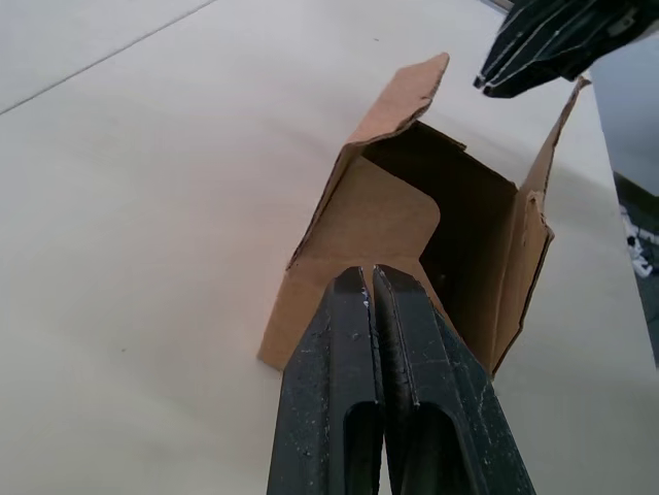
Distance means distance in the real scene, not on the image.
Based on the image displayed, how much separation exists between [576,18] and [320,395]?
0.521 feet

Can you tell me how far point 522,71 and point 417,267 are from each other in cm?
8.3

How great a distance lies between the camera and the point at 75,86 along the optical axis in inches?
9.42

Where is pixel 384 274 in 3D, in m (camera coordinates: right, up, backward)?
(0.011, -0.006, -0.084)

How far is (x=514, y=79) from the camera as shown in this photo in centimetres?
14.2

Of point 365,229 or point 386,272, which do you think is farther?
point 365,229

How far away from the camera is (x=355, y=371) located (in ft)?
0.199

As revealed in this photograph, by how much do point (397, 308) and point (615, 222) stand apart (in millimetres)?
362

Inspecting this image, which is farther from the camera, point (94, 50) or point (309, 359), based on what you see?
point (94, 50)

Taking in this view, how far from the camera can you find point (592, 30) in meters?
0.142

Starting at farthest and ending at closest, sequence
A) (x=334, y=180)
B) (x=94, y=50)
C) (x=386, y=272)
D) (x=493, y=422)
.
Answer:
1. (x=94, y=50)
2. (x=334, y=180)
3. (x=386, y=272)
4. (x=493, y=422)

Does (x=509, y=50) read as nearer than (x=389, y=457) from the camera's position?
No

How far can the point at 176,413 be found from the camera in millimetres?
146

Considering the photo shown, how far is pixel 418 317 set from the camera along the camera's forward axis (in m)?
0.070

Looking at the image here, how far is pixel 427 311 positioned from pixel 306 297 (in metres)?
0.055

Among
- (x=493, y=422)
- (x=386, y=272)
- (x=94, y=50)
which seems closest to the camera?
(x=493, y=422)

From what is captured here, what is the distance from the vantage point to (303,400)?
0.059m

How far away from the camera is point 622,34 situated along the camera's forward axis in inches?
5.89

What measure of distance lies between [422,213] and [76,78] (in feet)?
0.782

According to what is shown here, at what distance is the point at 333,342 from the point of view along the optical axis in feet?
0.215

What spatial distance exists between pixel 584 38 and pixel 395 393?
5.80 inches

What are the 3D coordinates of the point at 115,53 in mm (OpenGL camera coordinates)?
(-146, 132, -274)

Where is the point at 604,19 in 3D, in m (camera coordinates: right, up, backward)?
(0.098, 0.081, -0.143)
